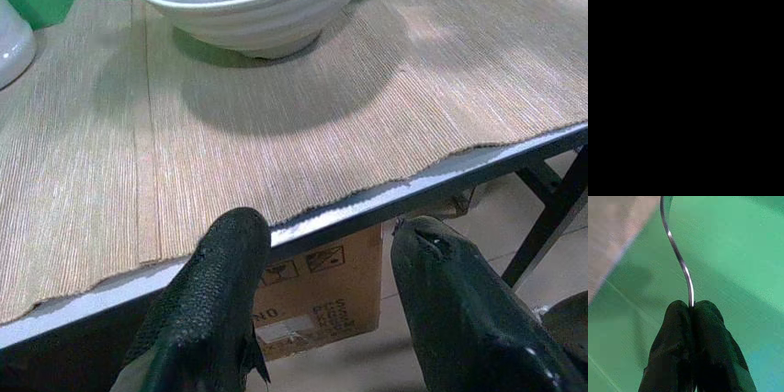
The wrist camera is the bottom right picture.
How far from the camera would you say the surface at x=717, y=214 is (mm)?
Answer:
207 millimeters
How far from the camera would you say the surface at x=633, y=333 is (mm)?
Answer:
219 millimeters
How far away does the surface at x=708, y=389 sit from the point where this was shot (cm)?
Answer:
6.2 centimeters
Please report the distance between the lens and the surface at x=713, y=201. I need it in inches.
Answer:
8.2 inches
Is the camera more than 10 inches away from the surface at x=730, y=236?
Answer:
nope
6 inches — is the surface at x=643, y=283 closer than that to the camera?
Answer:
nope
